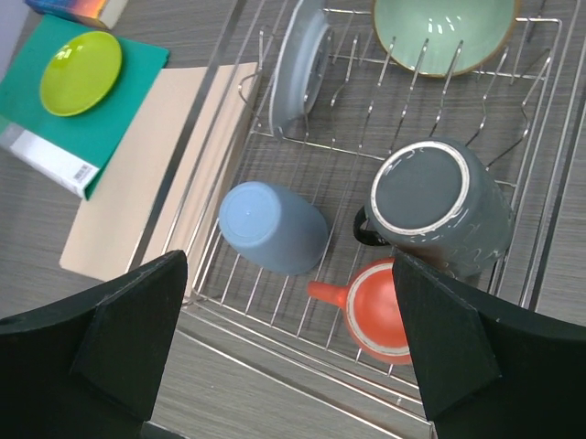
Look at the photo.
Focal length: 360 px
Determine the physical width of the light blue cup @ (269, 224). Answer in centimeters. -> 6.3 centimeters.
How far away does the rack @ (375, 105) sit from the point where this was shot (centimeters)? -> 40.0 centimeters.
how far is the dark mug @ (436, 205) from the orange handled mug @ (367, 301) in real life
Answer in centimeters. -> 8.2 centimeters.
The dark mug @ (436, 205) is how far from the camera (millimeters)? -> 244 millimeters.
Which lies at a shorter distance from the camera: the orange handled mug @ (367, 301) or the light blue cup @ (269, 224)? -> The orange handled mug.
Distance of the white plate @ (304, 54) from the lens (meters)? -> 0.305 meters.
